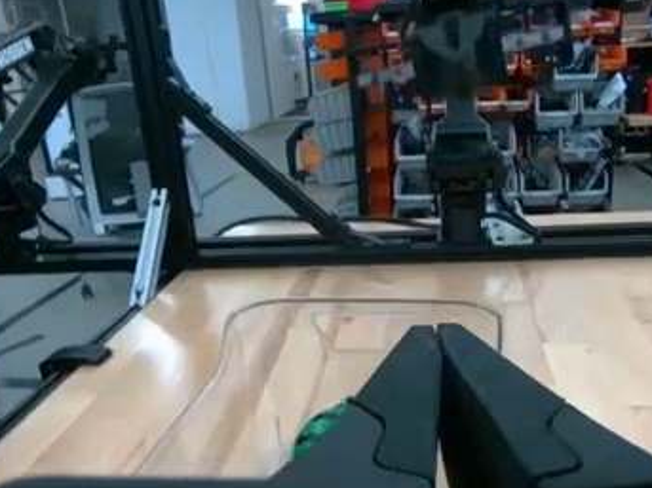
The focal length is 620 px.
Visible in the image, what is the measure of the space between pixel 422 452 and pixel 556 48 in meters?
0.505

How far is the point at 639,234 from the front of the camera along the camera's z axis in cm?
72.6

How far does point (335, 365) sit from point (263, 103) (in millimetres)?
4789

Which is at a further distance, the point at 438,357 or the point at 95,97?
the point at 95,97

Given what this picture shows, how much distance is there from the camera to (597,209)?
2364 millimetres

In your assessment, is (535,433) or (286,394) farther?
(286,394)

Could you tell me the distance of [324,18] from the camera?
262.5 cm

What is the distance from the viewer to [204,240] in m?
0.848

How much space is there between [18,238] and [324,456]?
2.843 ft

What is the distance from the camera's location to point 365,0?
252.8 cm

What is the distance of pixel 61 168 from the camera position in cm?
331.6

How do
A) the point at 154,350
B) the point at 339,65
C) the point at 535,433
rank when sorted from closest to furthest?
the point at 535,433
the point at 154,350
the point at 339,65

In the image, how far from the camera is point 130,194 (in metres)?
3.034

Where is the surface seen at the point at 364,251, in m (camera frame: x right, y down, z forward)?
(0.049, 0.010, 0.773)

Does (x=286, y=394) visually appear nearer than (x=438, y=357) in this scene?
No

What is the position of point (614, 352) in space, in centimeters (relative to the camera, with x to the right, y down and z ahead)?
(24.6, 9.2, 50.4)

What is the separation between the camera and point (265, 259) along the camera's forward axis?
0.794 m

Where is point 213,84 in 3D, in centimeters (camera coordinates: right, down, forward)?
(-90.2, -130.0, 509.7)

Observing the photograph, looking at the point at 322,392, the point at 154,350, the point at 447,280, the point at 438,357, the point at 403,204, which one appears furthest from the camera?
the point at 403,204

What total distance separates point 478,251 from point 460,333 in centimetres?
65.8

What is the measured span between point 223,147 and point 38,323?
2.410 m

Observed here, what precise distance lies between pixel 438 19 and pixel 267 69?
4.779 m

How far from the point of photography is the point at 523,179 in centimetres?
240.3
